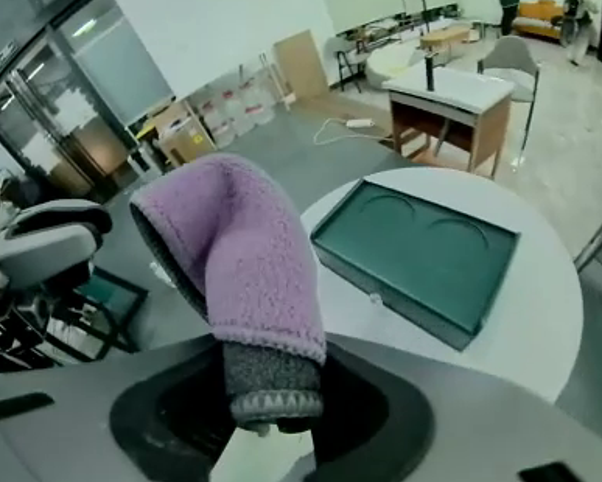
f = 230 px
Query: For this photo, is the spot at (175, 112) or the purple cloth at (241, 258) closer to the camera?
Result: purple cloth at (241, 258)
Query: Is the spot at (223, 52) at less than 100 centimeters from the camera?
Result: No.
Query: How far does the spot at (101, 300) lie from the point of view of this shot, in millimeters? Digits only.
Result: 1498
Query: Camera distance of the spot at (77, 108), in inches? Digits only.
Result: 78.5
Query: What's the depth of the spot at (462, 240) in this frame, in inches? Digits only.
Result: 10.6
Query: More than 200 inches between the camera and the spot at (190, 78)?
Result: No.
